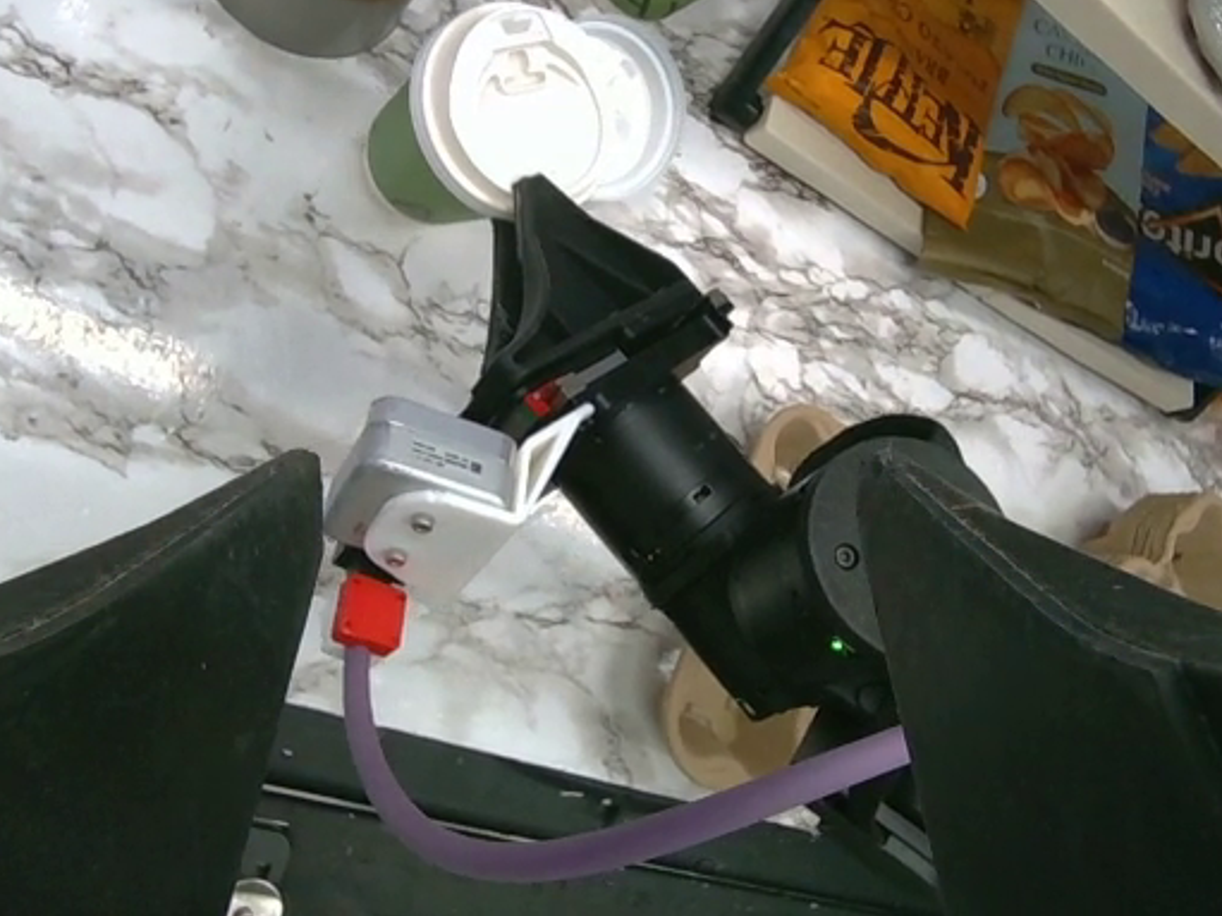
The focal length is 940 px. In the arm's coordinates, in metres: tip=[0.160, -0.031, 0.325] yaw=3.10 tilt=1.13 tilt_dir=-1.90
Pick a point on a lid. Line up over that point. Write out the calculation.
Lid: at (642, 94)
Spot straight below the gripper: (401, 491)
Error right in the image ~ 0.170 m
Error up in the image ~ 0.215 m
Image right, in the arm's axes = (cos(yaw), sin(yaw)) = (cos(3.10), sin(3.10)) = (-0.999, 0.042)
Image up, in the arm's axes = (-sin(yaw), cos(yaw)) = (-0.042, -0.999)
Move = error right * image right + error up * image up = 0.170 * (-0.999, 0.042) + 0.215 * (-0.042, -0.999) = (-0.179, -0.208) m
New position = tip + move = (0.160, -0.031) + (-0.179, -0.208) = (-0.019, -0.239) m
Length of the move = sqrt((-0.179)**2 + (-0.208)**2) = 0.274 m
Already lined up (within 0.02 m)? 0.274 >= 0.02, so no
